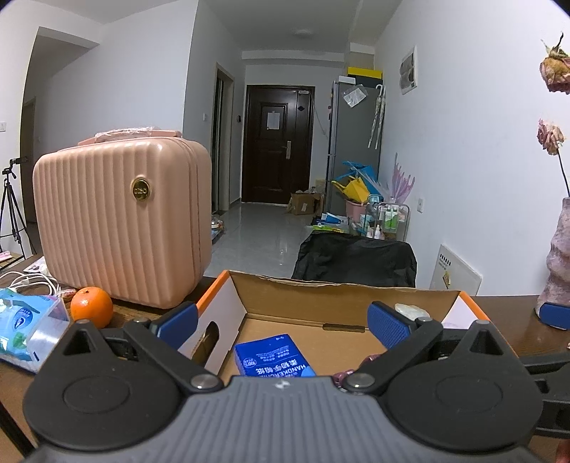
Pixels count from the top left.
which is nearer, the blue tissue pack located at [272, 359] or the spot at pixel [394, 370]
the spot at pixel [394, 370]
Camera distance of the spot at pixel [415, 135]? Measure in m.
around 1.678 meters
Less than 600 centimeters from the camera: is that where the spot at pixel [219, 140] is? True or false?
true
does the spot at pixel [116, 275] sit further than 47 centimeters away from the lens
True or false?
false
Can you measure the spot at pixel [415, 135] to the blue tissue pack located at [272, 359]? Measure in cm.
around 196.2 centimeters
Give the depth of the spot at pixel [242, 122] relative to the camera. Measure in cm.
around 428.9 centimeters
